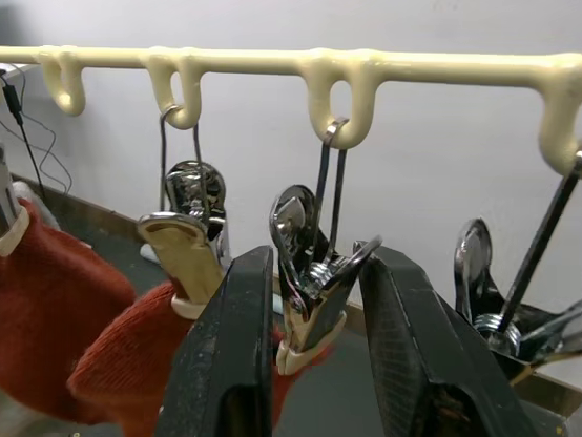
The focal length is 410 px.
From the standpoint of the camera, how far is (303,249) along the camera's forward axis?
0.100 m

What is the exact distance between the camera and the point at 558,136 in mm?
94

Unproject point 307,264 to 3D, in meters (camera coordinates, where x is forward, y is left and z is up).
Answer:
(0.100, -0.004, -0.011)

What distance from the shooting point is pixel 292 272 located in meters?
0.096

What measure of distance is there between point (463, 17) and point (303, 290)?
2.395ft

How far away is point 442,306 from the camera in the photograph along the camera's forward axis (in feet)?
0.245

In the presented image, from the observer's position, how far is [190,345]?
0.068 meters

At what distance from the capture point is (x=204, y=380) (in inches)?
2.44

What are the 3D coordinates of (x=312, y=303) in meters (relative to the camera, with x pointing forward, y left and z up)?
(0.101, -0.005, -0.021)

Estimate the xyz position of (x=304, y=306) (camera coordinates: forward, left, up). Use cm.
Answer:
(10.3, -0.3, -2.2)

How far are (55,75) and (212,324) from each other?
12.6cm

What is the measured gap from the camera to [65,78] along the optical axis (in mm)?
145

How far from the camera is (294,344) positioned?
0.113 m

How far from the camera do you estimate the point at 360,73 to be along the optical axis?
10.4 centimetres
